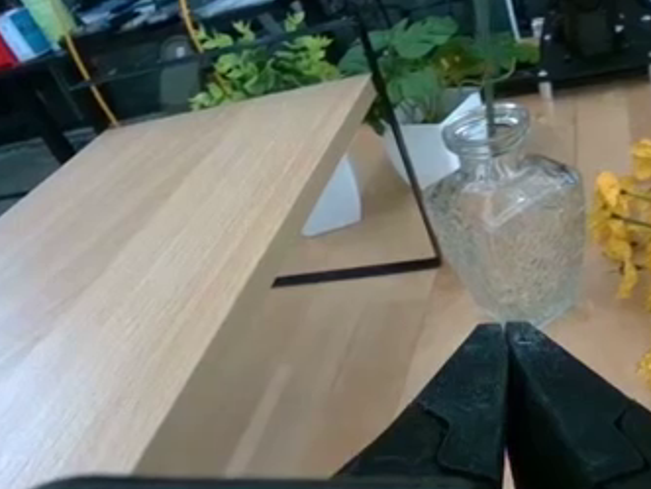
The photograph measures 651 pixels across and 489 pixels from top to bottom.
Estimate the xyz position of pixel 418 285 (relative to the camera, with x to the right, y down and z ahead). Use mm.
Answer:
(67, 29, 450)

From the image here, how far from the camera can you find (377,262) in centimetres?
49.0

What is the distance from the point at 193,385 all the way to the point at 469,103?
380 mm

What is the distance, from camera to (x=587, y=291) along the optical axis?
0.38 metres

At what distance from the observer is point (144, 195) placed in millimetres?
341

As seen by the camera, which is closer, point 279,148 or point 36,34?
point 279,148

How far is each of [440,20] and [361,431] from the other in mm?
317

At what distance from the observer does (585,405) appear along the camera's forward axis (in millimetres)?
71

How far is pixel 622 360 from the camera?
1.065 ft

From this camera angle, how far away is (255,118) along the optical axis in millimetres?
382

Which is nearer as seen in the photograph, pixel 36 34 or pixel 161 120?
pixel 161 120

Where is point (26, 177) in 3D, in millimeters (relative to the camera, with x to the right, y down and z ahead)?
(-1568, -356, 3734)

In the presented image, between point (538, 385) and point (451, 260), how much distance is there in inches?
11.00

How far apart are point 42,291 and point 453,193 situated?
0.20 metres

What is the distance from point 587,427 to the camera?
0.07 m

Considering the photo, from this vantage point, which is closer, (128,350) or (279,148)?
(128,350)

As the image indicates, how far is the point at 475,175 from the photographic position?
31.9 cm

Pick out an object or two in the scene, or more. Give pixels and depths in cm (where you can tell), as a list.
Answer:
- potted plant [438,87]: 48.2 cm
- clear vase [514,240]
